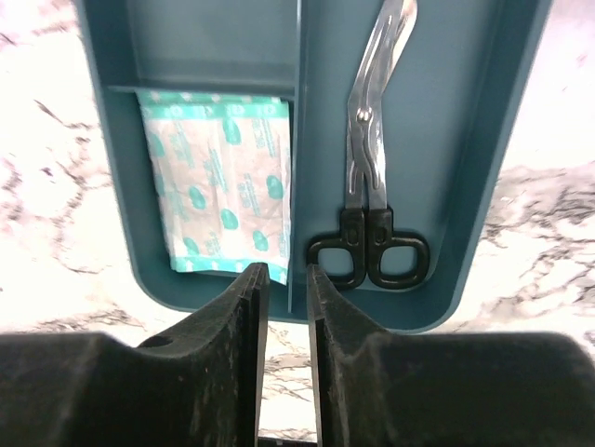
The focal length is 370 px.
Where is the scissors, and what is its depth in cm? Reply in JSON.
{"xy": [366, 235], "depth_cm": 18.3}
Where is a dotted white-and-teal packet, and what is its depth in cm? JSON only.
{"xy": [218, 146], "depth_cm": 17.0}
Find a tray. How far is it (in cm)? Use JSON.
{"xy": [451, 100], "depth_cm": 15.2}
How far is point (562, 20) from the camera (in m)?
0.135
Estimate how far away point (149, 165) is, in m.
0.173
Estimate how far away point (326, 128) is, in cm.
16.3
